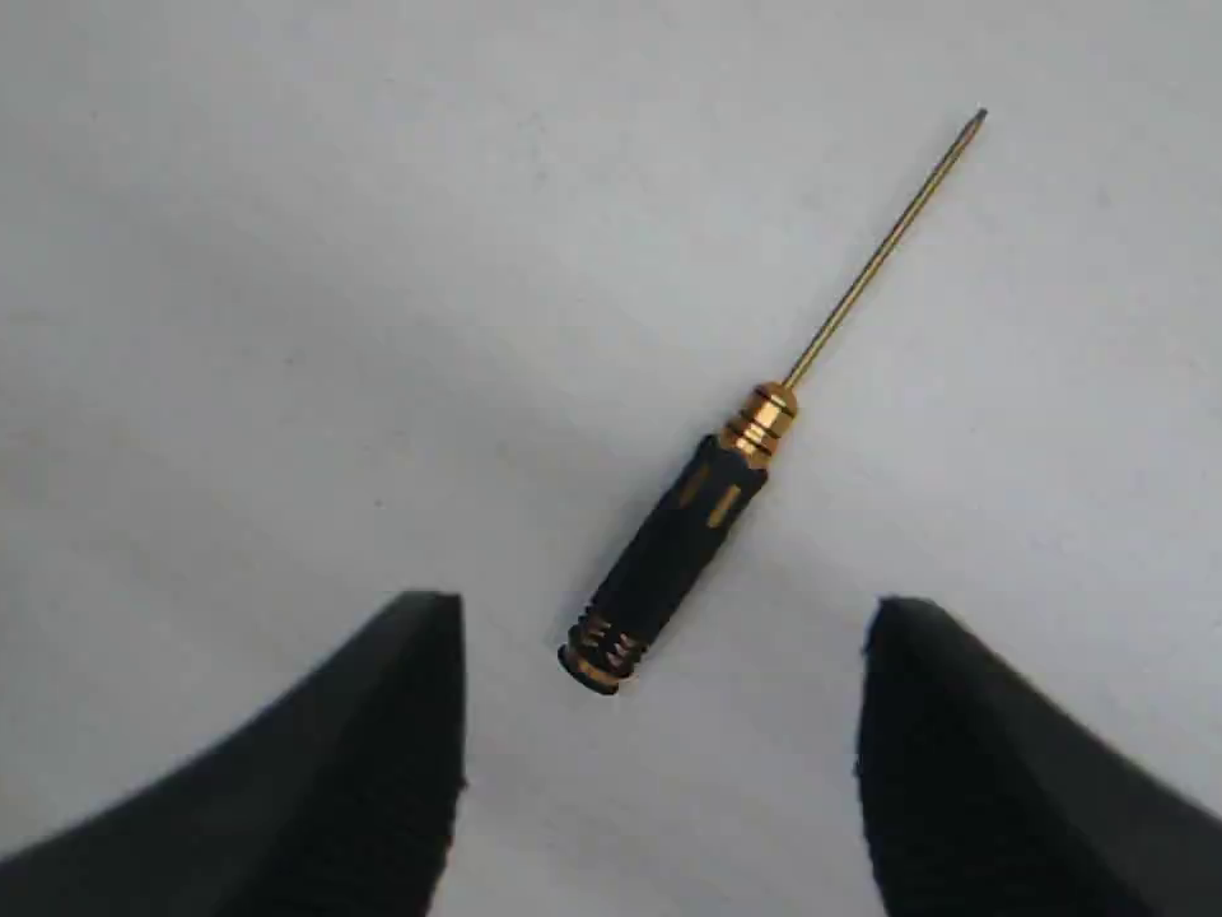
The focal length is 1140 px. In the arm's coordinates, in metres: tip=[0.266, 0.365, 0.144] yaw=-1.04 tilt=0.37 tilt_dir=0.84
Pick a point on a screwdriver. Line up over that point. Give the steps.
Screwdriver: at (677, 548)
Spot straight below the gripper: (723, 526)
Error right in the picture ≈ -0.010 m
Error up in the picture ≈ -0.006 m
Picture right, in the arm's axes = (cos(yaw), sin(yaw)) = (cos(-1.04), sin(-1.04)) = (0.506, -0.862)
Picture up, in the arm's axes = (-sin(yaw), cos(yaw)) = (0.862, 0.506)
Move = error right × picture right + error up × picture up = -0.010 × (0.506, -0.862) + (-0.006) × (0.862, 0.506) = (-0.010, 0.006) m
Goal = tip + move = (0.266, 0.365) + (-0.010, 0.006) = (0.256, 0.371) m
Length of the move = √((-0.010)² + 0.006²) = 0.012 m
Already lined up (within 0.02 m)? 0.012 < 0.02, so yes
